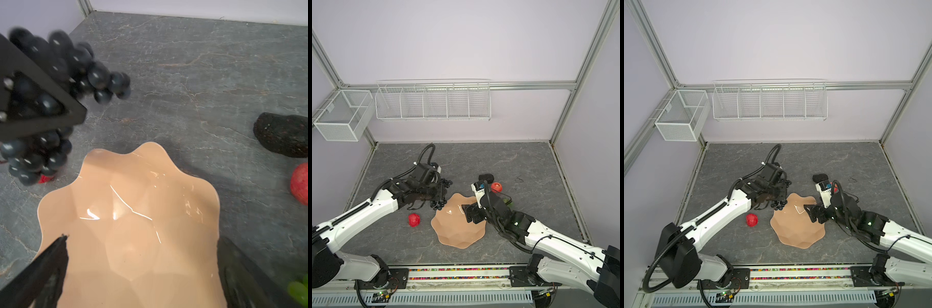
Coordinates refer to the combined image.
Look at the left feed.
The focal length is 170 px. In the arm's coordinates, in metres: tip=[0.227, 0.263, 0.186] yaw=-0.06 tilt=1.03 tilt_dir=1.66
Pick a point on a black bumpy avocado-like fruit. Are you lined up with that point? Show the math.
Black bumpy avocado-like fruit: pixel (289, 135)
Spot straight below the gripper: (168, 254)
Offset right in the image ≈ 0.176 m
Offset up in the image ≈ 0.125 m
Image right, in the arm's axes = (cos(yaw), sin(yaw)) = (cos(-0.06), sin(-0.06)) = (0.998, -0.060)
Image up, in the arm's axes = (-sin(yaw), cos(yaw)) = (0.060, 0.998)
Move = offset right × image right + offset up × image up = 0.176 × (0.998, -0.060) + 0.125 × (0.060, 0.998) = (0.183, 0.114) m
Goal = tip + move = (0.227, 0.263) + (0.183, 0.114) = (0.410, 0.377) m
Distance to move = √(0.183² + 0.114²) = 0.216 m
Lined up (within 0.02 m)? 0.216 ≥ 0.02, so no
